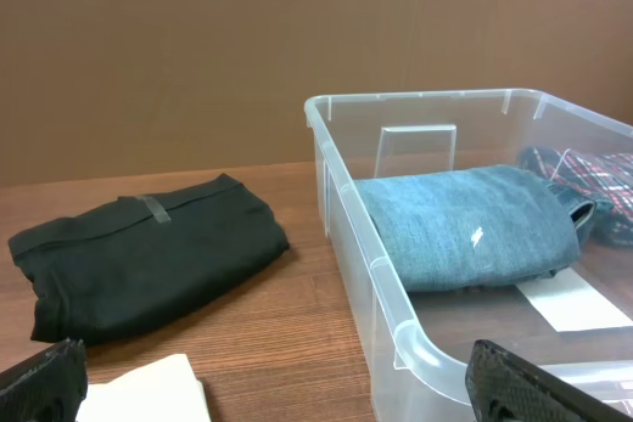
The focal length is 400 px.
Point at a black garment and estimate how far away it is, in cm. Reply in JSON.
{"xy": [125, 268], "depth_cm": 34.4}
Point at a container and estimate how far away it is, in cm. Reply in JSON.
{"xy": [393, 134], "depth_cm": 46.6}
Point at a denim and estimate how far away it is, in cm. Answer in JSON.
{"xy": [486, 225], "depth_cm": 34.5}
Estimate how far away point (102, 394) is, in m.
0.256
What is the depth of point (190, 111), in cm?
56.7
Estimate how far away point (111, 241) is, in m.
0.371
